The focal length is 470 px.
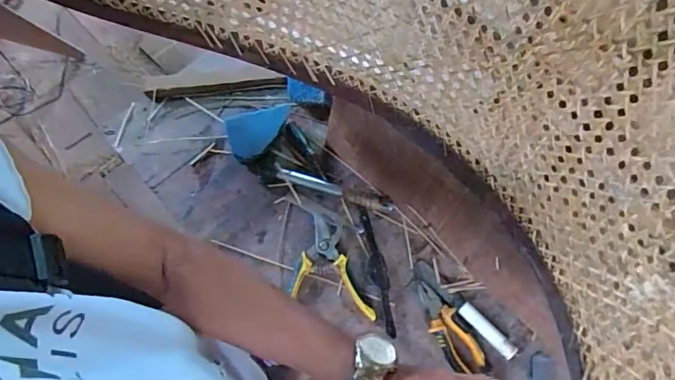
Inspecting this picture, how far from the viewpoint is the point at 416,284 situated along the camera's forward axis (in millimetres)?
720

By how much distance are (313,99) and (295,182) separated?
0.151 metres

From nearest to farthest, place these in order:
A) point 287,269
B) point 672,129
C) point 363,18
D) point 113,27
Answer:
point 672,129 < point 363,18 < point 287,269 < point 113,27

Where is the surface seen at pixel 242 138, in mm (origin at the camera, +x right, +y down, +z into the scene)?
(-160, -88, 787)

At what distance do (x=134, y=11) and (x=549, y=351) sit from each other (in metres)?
0.765

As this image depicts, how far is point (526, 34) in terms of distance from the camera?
1.536ft

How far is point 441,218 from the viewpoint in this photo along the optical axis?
2.326ft

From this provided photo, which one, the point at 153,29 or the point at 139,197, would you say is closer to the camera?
the point at 153,29

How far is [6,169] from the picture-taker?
27.8 cm

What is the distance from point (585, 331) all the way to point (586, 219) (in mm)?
115

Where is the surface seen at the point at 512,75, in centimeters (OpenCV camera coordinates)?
(18.9, -12.3, 50.3)

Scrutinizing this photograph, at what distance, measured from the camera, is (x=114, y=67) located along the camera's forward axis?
184.7cm

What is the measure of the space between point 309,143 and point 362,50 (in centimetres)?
25.2

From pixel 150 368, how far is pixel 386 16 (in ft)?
1.454

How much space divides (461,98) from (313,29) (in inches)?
8.35

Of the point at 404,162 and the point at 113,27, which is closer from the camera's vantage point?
the point at 404,162

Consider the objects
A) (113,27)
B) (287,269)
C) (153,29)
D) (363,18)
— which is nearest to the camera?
(363,18)

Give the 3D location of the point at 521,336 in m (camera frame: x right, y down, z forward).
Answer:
(0.276, 0.221, 0.699)

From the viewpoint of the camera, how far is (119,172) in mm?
823

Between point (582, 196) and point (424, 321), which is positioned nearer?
point (582, 196)

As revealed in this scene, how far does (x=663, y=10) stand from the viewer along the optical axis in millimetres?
371

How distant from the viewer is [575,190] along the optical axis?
0.483 metres

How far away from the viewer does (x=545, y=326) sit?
69.1 centimetres
